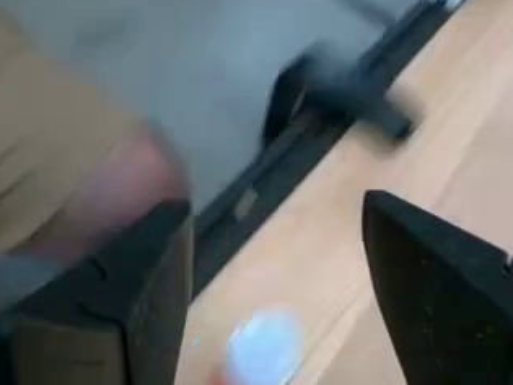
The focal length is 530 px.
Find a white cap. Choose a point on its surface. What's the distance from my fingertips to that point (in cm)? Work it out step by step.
Where the fingertips would meet: pixel (280, 209), depth ~ 10.9 cm
White cap: pixel (264, 348), depth ~ 12.0 cm
Forward = object depth - fingertip depth = 12.0 - 10.9 = 1.1 cm
Right of the fingertips ~ -0.3 cm
Down from the fingertips ~ 3.4 cm
Distance = sqrt(forward**2 + right**2 + down**2) = sqrt(1.1**2 + (-0.3)**2 + 3.4**2) = 3.6 cm
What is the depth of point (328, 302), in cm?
17.7
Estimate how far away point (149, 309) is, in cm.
6.8
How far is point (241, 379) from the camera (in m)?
0.126
